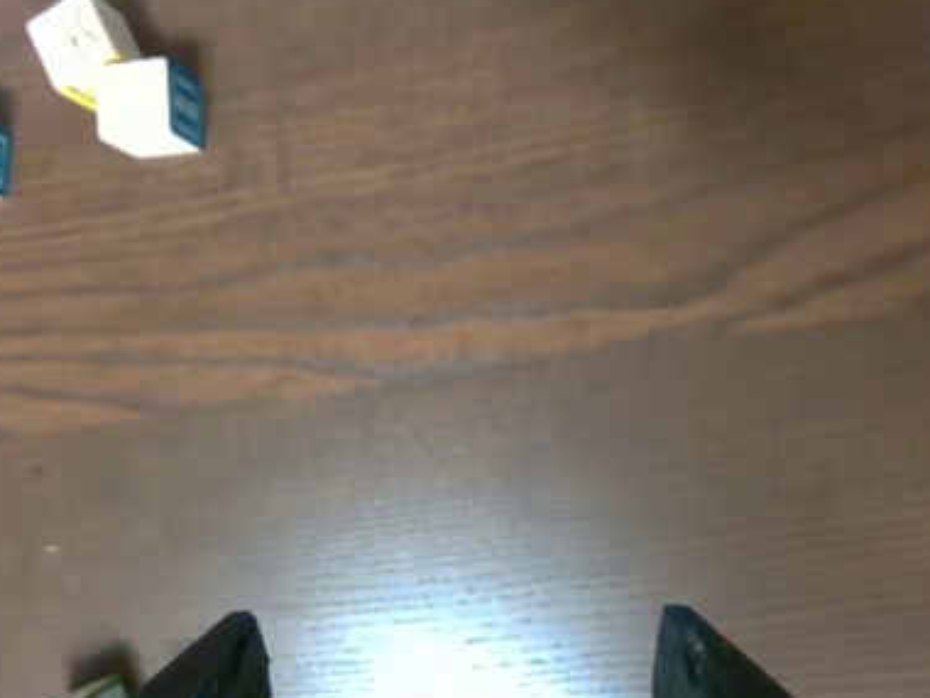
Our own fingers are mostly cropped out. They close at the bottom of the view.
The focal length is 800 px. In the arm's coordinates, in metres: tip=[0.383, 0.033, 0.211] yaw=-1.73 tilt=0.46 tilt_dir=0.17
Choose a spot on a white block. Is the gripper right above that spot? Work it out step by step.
White block: pixel (79, 33)
Where the gripper would land: (538, 476)
Offset right in the picture: about -0.176 m
Offset up in the picture: about 0.172 m
Picture right, in the arm's axes = (cos(yaw), sin(yaw)) = (cos(-1.73), sin(-1.73)) = (-0.159, -0.987)
Picture up, in the arm's axes = (-sin(yaw), cos(yaw)) = (0.987, -0.159)
Move = offset right * picture right + offset up * picture up = -0.176 * (-0.159, -0.987) + 0.172 * (0.987, -0.159) = (0.198, 0.146) m
New position = tip + move = (0.383, 0.033) + (0.198, 0.146) = (0.581, 0.179) m
Distance to move = sqrt(0.198^2 + 0.146^2) = 0.246 m
Lined up (within 0.02 m)? 0.246 >= 0.02, so no
